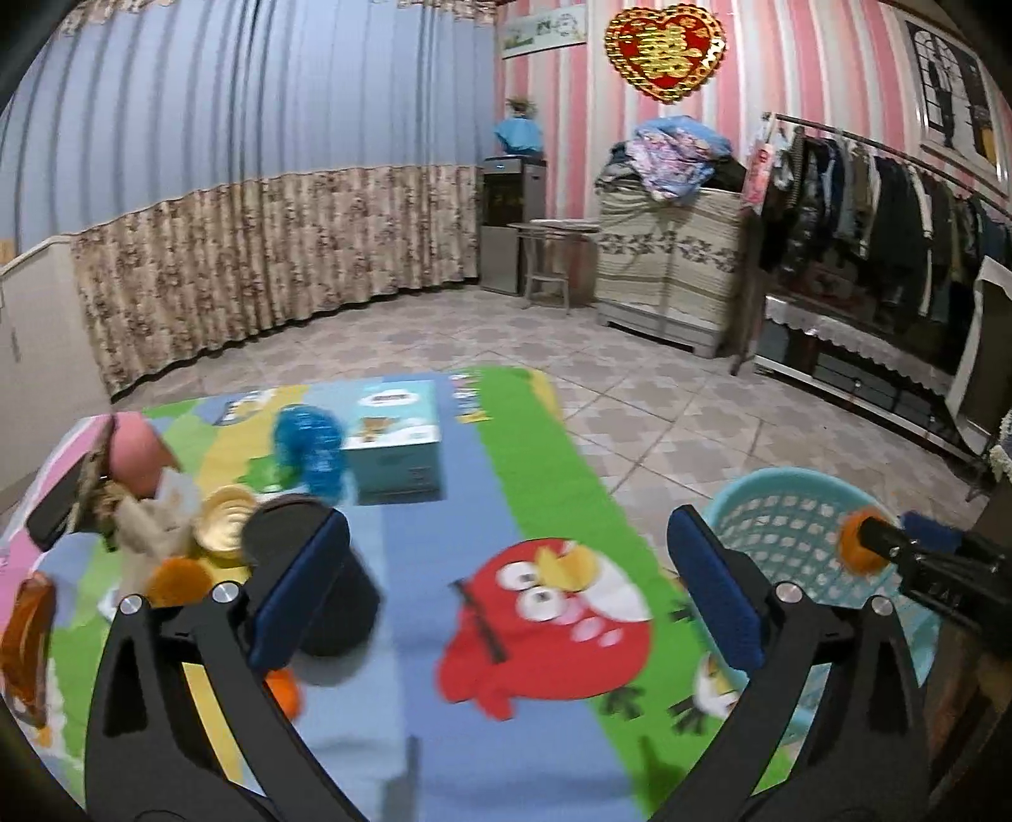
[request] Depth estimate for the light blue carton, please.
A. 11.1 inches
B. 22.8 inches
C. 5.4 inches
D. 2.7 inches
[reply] A
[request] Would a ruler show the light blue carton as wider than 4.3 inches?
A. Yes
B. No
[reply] B
